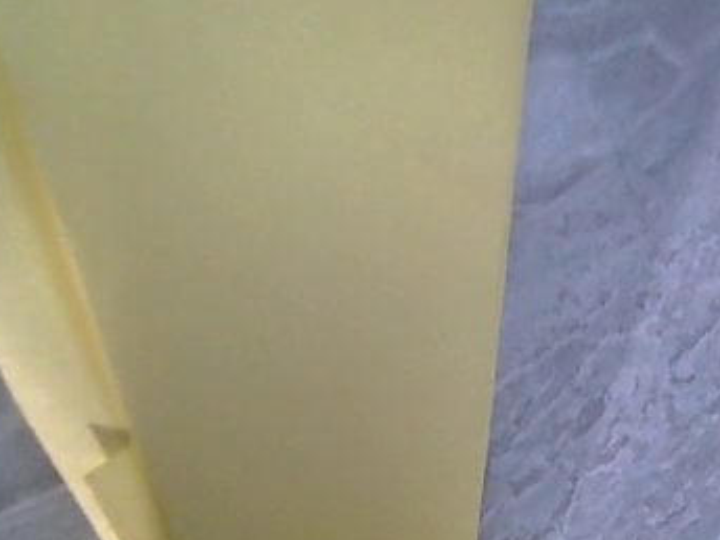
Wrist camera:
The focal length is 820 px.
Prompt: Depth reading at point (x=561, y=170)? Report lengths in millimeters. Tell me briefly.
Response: The image puts point (x=561, y=170) at a depth of 81 mm.

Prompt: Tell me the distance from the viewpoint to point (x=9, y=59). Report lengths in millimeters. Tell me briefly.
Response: The camera is separated from point (x=9, y=59) by 56 mm.

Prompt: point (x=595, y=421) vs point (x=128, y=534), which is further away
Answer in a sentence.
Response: Comparing point (x=595, y=421) with point (x=128, y=534), the object at greater depth is point (x=595, y=421).

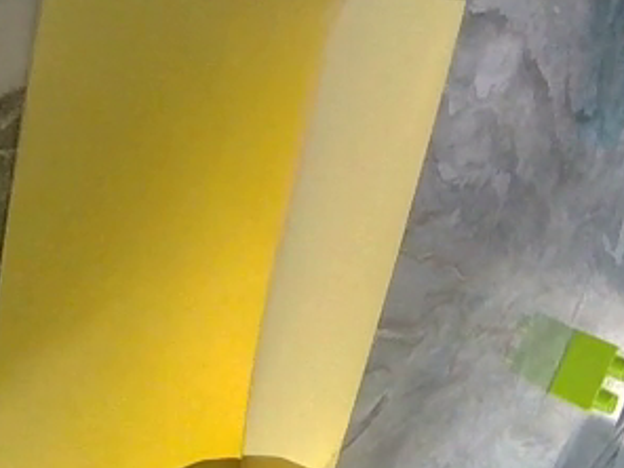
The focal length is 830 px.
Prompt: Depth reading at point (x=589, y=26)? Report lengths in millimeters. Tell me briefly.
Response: The image puts point (x=589, y=26) at a depth of 239 mm.

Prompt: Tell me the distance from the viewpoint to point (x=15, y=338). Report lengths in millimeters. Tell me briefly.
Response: The camera is separated from point (x=15, y=338) by 98 mm.

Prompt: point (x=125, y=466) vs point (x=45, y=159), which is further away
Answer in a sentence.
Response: Comparing point (x=125, y=466) with point (x=45, y=159), the object at greater depth is point (x=125, y=466).

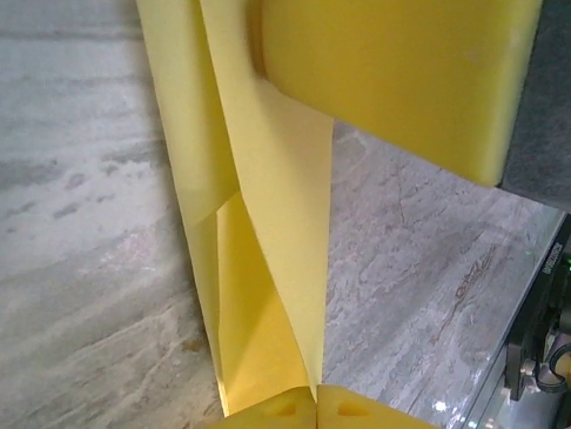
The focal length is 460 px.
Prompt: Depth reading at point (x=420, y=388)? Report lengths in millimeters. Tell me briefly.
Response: The image puts point (x=420, y=388) at a depth of 182 mm.

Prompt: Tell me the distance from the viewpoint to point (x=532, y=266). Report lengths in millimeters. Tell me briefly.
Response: The camera is separated from point (x=532, y=266) by 323 mm.

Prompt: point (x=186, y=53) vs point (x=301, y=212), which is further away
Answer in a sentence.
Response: Comparing point (x=186, y=53) with point (x=301, y=212), the object at greater depth is point (x=301, y=212).

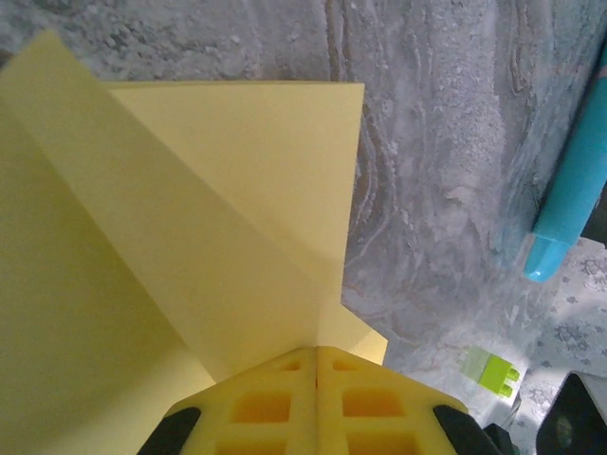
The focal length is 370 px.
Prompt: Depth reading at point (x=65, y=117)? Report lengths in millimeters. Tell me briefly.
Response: The image puts point (x=65, y=117) at a depth of 62 mm.

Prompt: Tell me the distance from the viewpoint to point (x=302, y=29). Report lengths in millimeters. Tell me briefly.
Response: The camera is separated from point (x=302, y=29) by 90 mm.

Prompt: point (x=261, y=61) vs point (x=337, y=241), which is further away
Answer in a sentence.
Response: Comparing point (x=261, y=61) with point (x=337, y=241), the object at greater depth is point (x=337, y=241).

